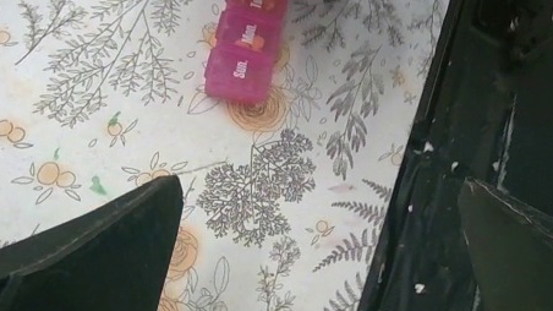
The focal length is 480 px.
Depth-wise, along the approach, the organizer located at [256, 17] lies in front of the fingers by 17.6 cm.
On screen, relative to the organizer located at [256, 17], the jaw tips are lower.
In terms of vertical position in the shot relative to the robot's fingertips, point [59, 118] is further up.
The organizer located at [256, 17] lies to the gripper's left.
